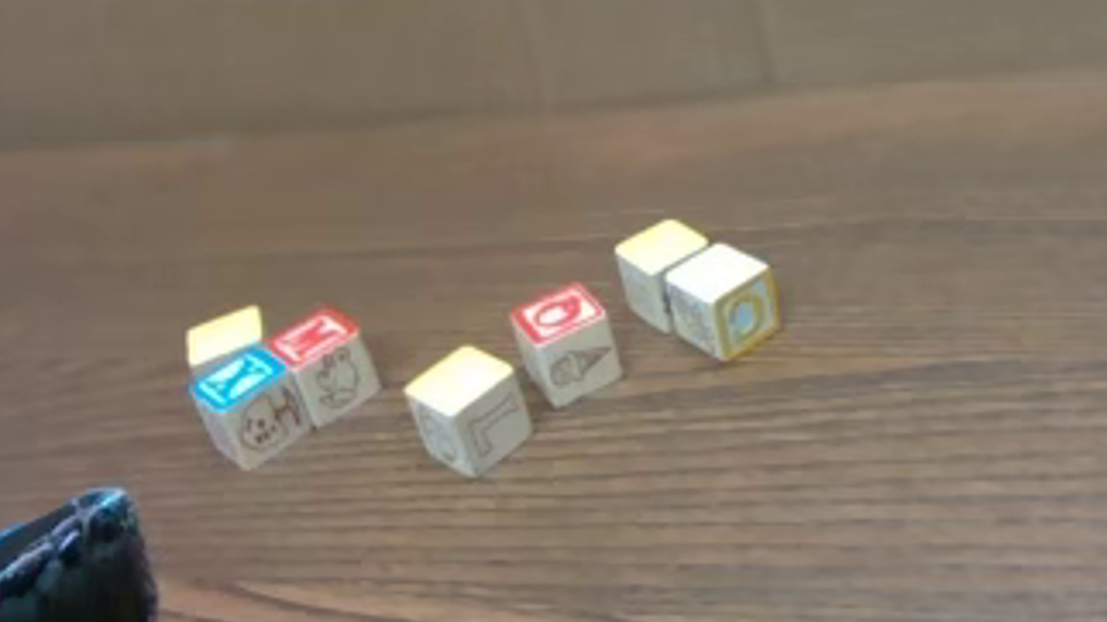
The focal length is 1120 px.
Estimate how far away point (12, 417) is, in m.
0.497
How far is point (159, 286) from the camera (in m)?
0.586
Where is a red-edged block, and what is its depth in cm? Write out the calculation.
Pixel: (321, 345)
Edge pixels: (302, 320), (355, 408)
Size in pixels = sqrt((355 - 302)^2 + (408 - 320)^2) = 103 px
Physical size: about 4.2 cm
Depth = focal length * physical size / size in pixels = 1120 * 4.2 / 103 = 45.7 cm
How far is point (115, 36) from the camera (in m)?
0.787
